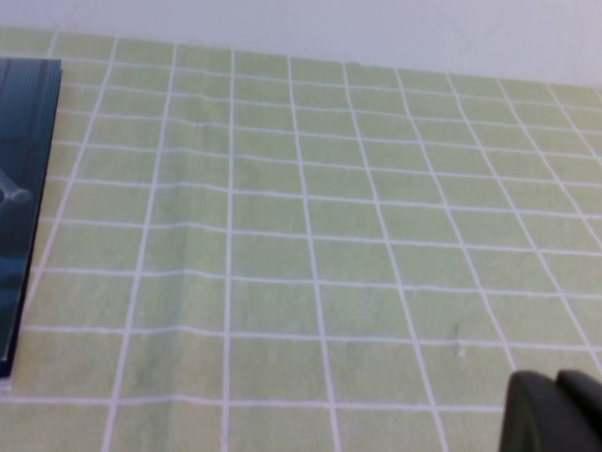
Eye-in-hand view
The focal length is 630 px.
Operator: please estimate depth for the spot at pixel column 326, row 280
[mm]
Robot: Somewhere near 354 millimetres.
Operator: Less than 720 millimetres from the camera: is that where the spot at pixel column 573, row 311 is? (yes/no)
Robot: yes
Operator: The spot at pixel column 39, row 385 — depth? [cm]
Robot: The camera is 27.4 centimetres from the spot at pixel column 39, row 385.
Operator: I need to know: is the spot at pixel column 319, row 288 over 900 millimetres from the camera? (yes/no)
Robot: no
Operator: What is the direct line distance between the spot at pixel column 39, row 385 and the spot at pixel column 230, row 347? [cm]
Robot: It comes to 8.6 centimetres.
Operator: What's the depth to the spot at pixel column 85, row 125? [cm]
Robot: Somewhere near 44.2 centimetres.
